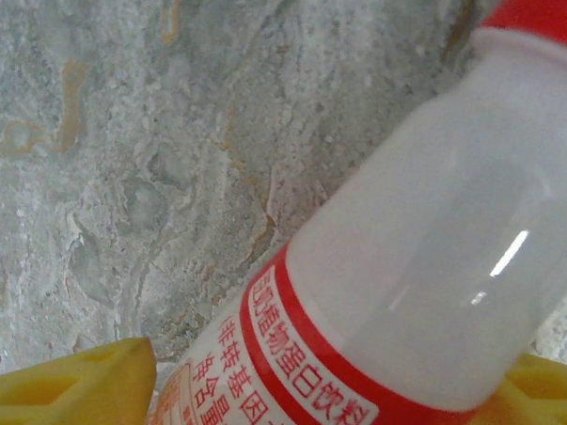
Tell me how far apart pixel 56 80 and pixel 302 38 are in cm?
7.6

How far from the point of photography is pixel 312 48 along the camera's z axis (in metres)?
0.078

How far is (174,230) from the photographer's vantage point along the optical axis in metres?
0.112

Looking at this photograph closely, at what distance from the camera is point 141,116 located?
101 mm

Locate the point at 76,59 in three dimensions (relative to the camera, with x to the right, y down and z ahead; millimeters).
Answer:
(-58, -43, 102)

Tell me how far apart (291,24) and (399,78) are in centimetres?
2.6

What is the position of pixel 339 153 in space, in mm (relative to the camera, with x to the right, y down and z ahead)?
(13, -13, 84)

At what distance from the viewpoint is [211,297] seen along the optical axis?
117 mm

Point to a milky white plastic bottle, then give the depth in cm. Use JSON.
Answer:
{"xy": [398, 271], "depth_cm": 4.7}

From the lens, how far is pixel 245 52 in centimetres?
8.4

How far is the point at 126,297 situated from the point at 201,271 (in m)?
0.039

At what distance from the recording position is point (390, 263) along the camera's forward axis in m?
0.047

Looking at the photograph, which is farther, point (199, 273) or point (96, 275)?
point (96, 275)

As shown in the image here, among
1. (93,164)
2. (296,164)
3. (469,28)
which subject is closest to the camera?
(469,28)

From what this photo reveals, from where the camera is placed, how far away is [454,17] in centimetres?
6.7

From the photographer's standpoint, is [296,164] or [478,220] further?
[296,164]

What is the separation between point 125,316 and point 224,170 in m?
0.078

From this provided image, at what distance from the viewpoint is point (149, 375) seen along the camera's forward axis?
0.091 meters
